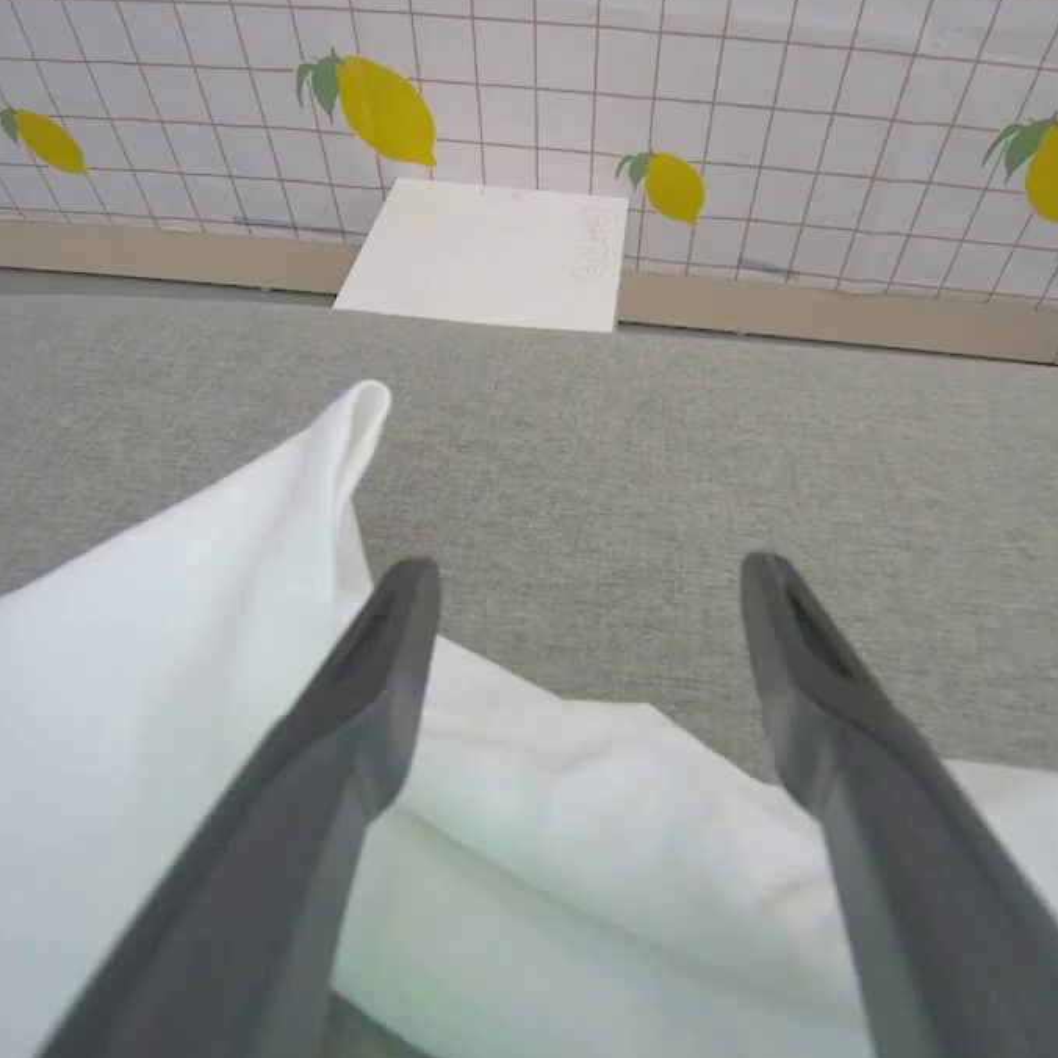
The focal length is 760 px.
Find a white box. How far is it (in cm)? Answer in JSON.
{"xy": [484, 257], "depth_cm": 64.1}
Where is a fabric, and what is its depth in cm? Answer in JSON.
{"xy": [28, 802], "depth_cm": 13.9}
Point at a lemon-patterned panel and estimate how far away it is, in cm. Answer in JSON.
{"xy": [656, 85], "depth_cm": 61.8}
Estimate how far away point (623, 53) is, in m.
0.602
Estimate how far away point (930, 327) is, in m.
0.764
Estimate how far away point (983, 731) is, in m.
0.156
